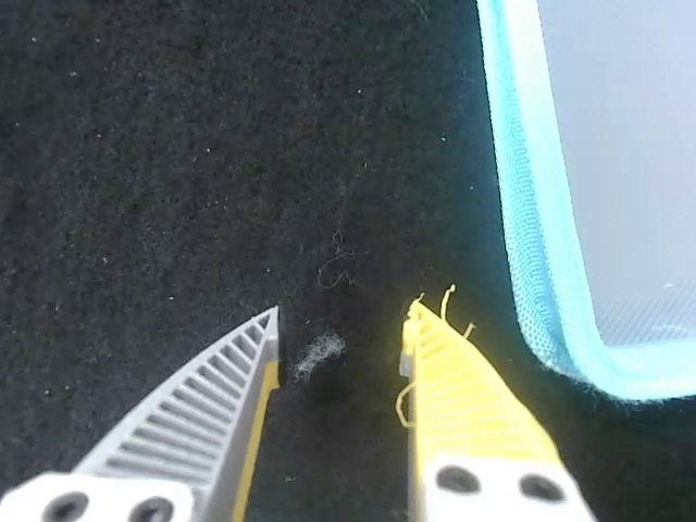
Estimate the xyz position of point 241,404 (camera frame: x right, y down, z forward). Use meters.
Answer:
(-0.018, 0.030, 0.098)

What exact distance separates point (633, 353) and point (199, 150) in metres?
0.152

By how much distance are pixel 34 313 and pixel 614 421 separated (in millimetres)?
182

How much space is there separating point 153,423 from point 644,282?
0.152m

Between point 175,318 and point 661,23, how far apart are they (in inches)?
7.65

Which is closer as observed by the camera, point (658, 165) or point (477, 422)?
point (477, 422)

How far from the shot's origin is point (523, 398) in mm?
155

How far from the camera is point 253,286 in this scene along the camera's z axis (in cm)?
15.4

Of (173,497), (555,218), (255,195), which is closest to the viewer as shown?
(173,497)

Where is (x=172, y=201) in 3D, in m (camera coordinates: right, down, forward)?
(-0.051, -0.016, 0.156)

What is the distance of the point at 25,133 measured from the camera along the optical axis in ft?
0.516

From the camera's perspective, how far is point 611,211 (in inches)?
6.44

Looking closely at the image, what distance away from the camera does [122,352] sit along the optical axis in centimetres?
14.9

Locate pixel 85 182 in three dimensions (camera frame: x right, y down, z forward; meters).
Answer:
(-0.078, -0.023, 0.156)

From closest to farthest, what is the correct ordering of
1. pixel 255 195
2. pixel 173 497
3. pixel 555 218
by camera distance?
pixel 173 497
pixel 555 218
pixel 255 195

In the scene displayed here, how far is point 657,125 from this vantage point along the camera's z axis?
0.168 meters

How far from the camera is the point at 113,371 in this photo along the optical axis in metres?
0.148

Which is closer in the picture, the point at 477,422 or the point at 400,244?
the point at 477,422

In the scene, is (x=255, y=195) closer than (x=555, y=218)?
No

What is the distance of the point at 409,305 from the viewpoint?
0.156m

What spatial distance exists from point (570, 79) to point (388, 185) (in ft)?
0.239

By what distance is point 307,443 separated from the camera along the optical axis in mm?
149

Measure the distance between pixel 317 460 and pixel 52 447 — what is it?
0.077 metres
